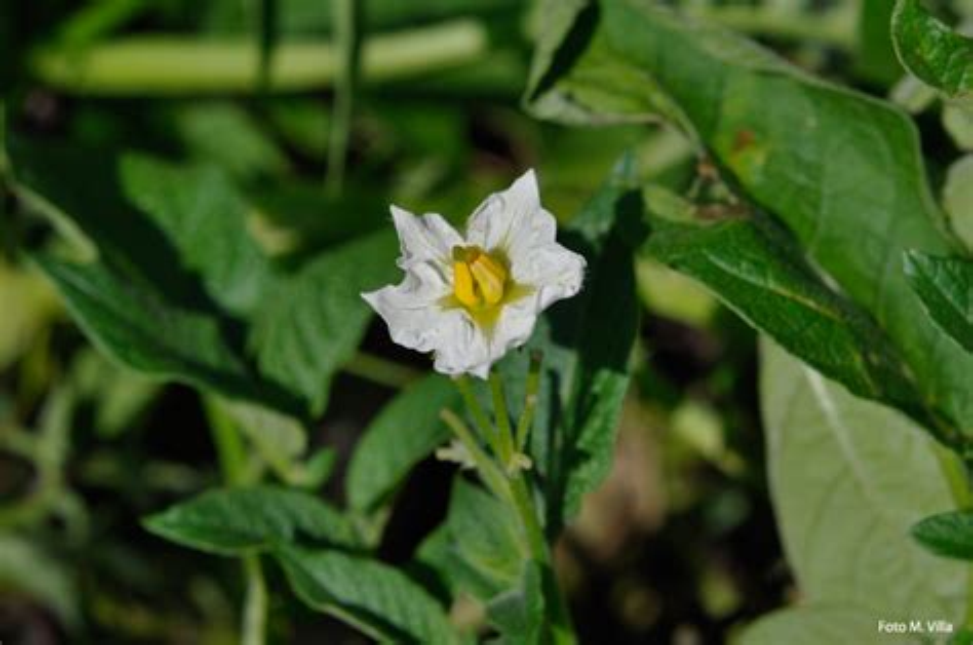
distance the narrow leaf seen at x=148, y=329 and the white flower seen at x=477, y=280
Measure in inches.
Straight line: 2.8in.
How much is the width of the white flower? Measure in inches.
Maybe 0.9in.
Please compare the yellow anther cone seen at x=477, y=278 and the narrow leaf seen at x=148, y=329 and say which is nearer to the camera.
The yellow anther cone is the nearer one.
